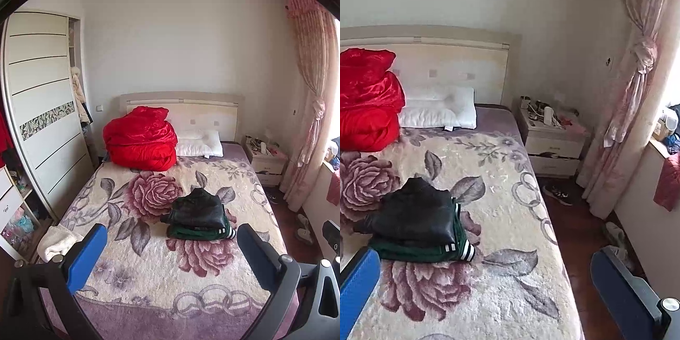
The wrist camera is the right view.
The surface at <507, 222> and the surface at <625, 135>: which of them is farther from the lens? surface at <625, 135>
Work out how far the striped cuffs at <467, 252> is from the camera's viewpoint. In m, please. Round it. 1.0
Let me know the depth of the surface at <637, 118>. In m, please. Round it. 1.6
closer to camera: the surface at <459, 166> or the surface at <548, 115>? surface at <459, 166>
How far off is the surface at <391, 228> from whoever took this picture (m)? Round it. 0.9
For this image, determine the depth of the surface at <552, 129>. In m, please. Round it. 2.1
